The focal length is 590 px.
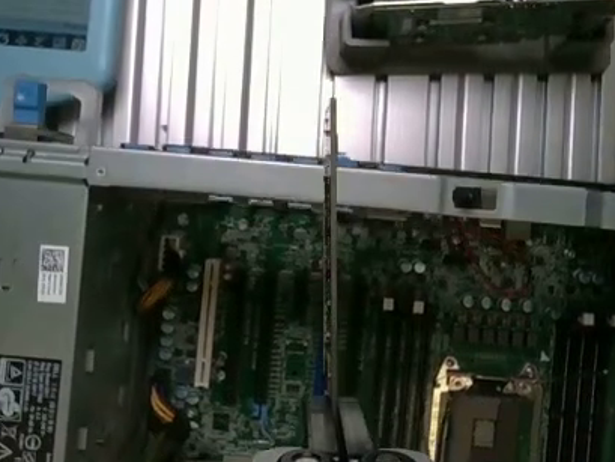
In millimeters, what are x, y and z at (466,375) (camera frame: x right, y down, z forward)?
(110, 99, 419)

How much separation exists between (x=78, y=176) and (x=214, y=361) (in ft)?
0.641

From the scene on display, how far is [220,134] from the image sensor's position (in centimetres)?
42.2

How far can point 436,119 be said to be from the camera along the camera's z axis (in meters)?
0.432

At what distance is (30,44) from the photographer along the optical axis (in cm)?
38.6

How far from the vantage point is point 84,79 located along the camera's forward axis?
0.381 meters

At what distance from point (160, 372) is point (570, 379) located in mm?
285

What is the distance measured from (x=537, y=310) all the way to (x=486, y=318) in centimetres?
3.6

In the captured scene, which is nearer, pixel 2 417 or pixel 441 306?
pixel 2 417

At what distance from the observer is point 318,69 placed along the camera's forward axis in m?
0.426

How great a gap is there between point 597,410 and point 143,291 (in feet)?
1.055

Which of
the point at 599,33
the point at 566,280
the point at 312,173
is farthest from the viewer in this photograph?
the point at 566,280

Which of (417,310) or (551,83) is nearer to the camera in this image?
(417,310)

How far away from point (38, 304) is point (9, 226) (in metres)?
0.037

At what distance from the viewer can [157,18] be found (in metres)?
0.418

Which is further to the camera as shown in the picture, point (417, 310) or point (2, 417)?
point (417, 310)

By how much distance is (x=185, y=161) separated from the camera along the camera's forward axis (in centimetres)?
25.8

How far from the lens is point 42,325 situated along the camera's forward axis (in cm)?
26.2

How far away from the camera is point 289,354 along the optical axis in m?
0.418

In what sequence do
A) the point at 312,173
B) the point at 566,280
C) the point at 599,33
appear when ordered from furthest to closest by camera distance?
the point at 566,280 → the point at 599,33 → the point at 312,173

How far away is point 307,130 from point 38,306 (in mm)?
230

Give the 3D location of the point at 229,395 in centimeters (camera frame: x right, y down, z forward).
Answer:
(-5.4, 11.3, 41.6)

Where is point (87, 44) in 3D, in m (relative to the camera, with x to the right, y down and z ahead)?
(-0.147, -0.125, 0.383)
